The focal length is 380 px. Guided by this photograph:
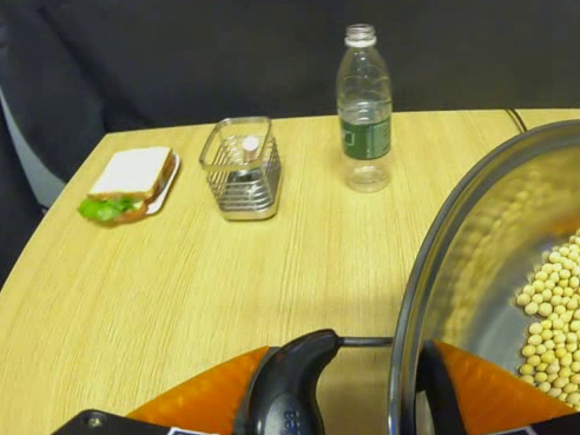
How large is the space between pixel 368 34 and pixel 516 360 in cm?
33.4

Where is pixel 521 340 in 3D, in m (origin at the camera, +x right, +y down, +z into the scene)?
(0.131, 0.087, 0.181)

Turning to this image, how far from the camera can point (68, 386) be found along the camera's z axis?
31.2cm

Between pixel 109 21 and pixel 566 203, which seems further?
pixel 109 21

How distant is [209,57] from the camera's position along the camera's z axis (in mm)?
572

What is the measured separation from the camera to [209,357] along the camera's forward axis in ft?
1.079

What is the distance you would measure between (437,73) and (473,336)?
1.660 ft

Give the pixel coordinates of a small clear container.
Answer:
[242, 165]

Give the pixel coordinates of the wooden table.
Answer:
[156,305]

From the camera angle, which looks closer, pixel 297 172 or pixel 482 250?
pixel 482 250

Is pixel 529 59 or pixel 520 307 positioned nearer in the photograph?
pixel 520 307

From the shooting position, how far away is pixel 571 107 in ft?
1.727

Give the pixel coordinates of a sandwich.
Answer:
(132, 182)

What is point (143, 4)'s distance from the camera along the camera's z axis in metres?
0.492

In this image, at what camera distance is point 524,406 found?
0.079 m

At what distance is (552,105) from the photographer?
1.748 ft

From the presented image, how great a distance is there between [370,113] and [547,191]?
8.67 inches

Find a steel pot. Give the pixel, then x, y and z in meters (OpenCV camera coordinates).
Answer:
(533,212), at (0.140, 0.001, 0.186)

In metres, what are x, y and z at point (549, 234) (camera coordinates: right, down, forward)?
(0.162, 0.017, 0.198)

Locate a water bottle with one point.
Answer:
(366, 105)

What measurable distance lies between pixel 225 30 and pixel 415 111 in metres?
0.357

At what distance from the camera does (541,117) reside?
52.5 cm
